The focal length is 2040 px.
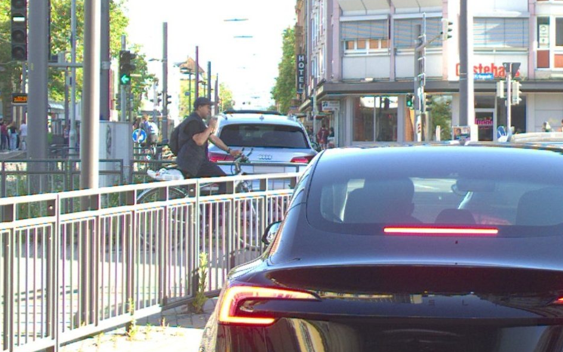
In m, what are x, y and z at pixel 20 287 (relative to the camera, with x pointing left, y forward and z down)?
(1.39, 10.99, 0.59)

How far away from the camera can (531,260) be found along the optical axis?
6843 mm

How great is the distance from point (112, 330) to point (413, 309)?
18.6 ft

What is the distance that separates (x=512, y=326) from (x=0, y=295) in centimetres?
450

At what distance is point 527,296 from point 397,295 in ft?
1.46

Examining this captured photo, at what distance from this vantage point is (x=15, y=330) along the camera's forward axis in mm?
10925

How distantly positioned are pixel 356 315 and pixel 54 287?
4912mm

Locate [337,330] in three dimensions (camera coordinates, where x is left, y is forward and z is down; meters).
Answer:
(-0.19, 6.87, 0.52)

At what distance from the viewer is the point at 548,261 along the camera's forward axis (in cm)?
699

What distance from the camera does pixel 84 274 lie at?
11999 mm

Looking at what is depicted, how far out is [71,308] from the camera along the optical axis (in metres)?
11.8

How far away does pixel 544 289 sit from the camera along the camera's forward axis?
676 cm

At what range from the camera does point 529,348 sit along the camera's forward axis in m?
6.80

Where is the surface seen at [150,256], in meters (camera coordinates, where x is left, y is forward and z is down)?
(0.84, 13.19, 0.51)

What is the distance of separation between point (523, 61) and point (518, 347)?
70.2m

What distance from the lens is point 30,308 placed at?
36.5 ft

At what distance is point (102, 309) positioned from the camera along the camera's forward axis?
12421 millimetres

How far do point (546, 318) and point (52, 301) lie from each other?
514 centimetres
